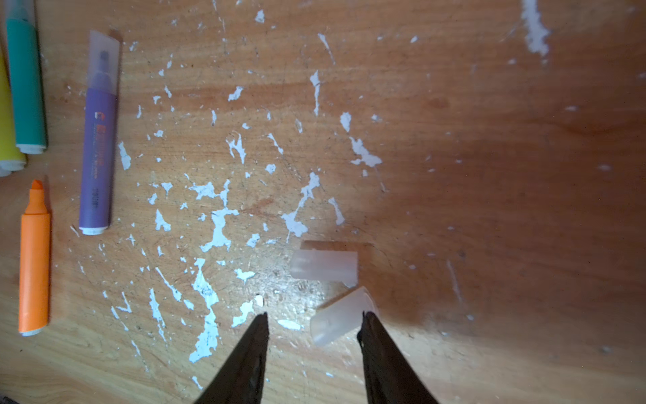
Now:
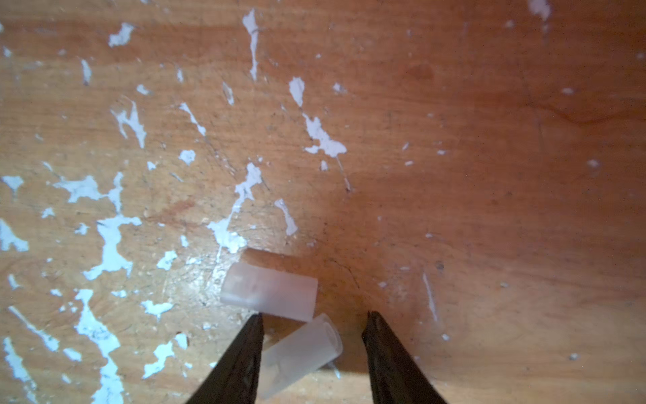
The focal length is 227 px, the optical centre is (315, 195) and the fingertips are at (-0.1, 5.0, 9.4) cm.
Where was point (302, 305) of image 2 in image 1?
[347, 279]
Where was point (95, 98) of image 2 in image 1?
[217, 133]
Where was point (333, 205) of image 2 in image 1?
[372, 202]
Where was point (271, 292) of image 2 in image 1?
[324, 268]
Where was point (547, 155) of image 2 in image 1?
[556, 161]
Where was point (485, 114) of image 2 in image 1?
[495, 131]
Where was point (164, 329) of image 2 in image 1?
[248, 291]
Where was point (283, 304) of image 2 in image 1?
[333, 276]
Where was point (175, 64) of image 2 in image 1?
[266, 109]
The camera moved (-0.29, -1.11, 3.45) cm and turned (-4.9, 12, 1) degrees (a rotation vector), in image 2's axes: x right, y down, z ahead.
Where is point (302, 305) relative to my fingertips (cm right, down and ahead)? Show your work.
Same point in image 1: (347, 279)
Lens distortion: small
Corrected for the turn = (347, 279) rotated by (4.9, -12, -1) degrees = (300, 257)
Parallax in y = 257 - 305 = -48 px
Pixels from centre = 257 - 195 = 62 px
Depth = (focal length * move down - pixels from centre * move ahead) / parallax = (227 * (-1.11) - 62 * 3.45) / (-48) = (-251.97 - 213.9) / (-48) = -465.87 / (-48) = 9.7 cm
Right of the camera ≈ -0.6 cm
Down from the camera ≈ 4.4 cm
From the fingertips = (right, down, depth) - fingertips = (-0.6, 4.4, 9.7) - (-0.1, 5.0, 9.4) = (-0.5, -0.6, 0.3) cm
Would closing now pinch that exact spot? maybe
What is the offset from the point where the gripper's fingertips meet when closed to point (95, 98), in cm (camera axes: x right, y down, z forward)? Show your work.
Same point in image 1: (217, 133)
Lens distortion: small
Corrected for the turn = (217, 133) rotated by (4.9, -12, -1) degrees = (148, 104)
Parallax in x = 148 - 95 = 53 px
Pixels from centre = 148 - 315 = -167 px
Depth = (focal length * move right - pixels from centre * move ahead) / parallax = (227 * (-0.29) - (-167) * 3.45) / 53 = (-65.83 - (-576.15)) / 53 = 510.32 / 53 = 9.6 cm
Right of the camera ≈ -9.4 cm
Down from the camera ≈ -3.9 cm
From the fingertips = (right, down, depth) - fingertips = (-9.4, -3.9, 9.6) - (-0.1, 5.0, 9.4) = (-9.3, -8.9, 0.2) cm
Would closing now pinch that exact spot? no
